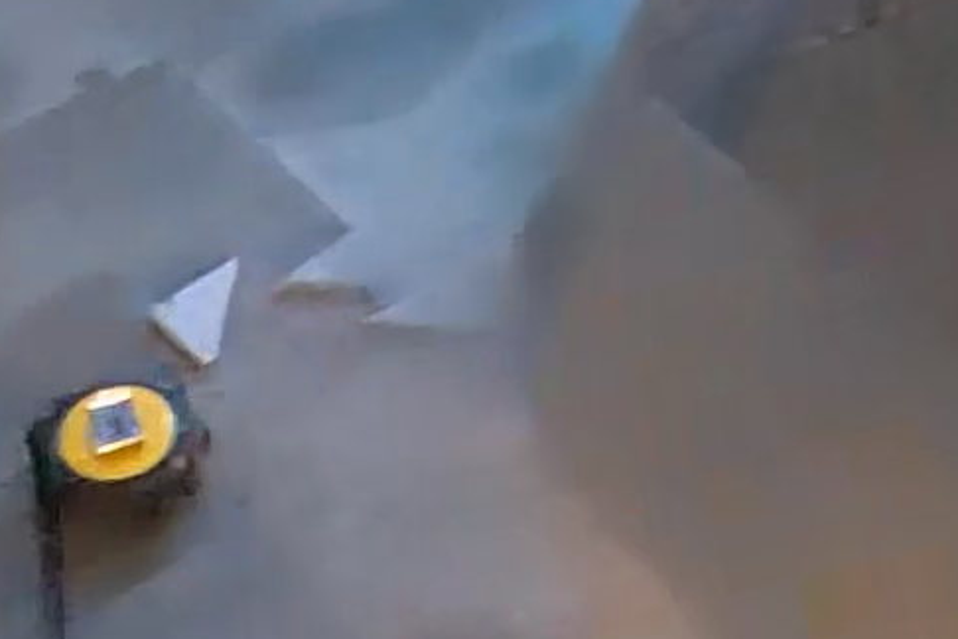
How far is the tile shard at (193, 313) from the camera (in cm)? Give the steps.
Endpoints: (150, 322), (238, 264)
True size ≈ 5.9 cm
Size in pixels = √((238 − 150)² + (322 − 264)²) = 105 px
Focal length ≈ 1220 px
Distance = focal length × true size / size in pixels = 1220 × 5.9 / 105 = 68.6 cm
